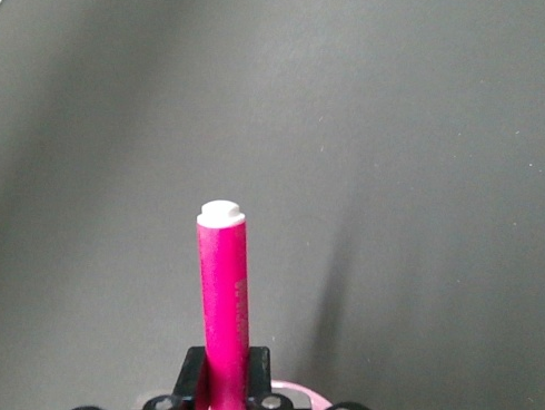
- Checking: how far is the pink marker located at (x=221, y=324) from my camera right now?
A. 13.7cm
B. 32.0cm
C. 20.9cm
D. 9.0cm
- A
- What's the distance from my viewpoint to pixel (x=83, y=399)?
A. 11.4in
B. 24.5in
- A
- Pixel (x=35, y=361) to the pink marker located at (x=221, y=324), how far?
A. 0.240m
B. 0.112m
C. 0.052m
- A
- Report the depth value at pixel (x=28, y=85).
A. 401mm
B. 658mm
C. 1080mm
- A
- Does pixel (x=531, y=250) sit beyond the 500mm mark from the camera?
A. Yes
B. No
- B
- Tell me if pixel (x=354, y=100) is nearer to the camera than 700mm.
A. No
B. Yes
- B
